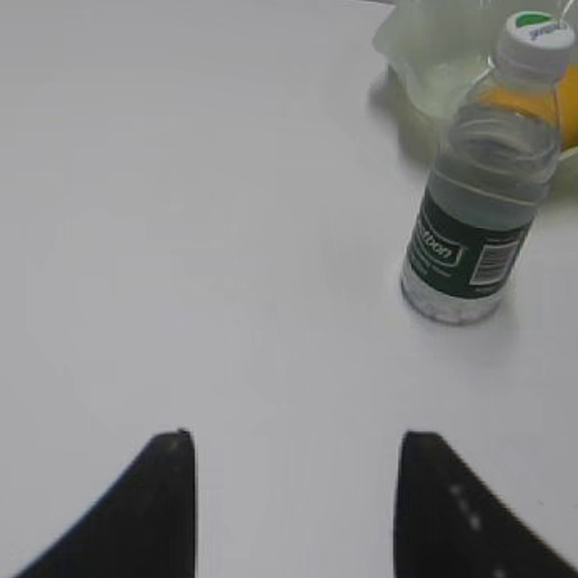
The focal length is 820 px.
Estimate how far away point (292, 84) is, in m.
0.608
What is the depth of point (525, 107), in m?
0.366
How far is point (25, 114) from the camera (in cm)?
55.5
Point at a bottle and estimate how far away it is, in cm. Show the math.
Position in the image: (497, 162)
Endpoints: (441, 148), (548, 188)
Size in pixels = √((548 - 441)² + (188 - 148)²) = 114 px
True size ≈ 5.3 cm
Distance = focal length · true size / size in pixels = 820 · 5.3 / 114 = 38.1 cm
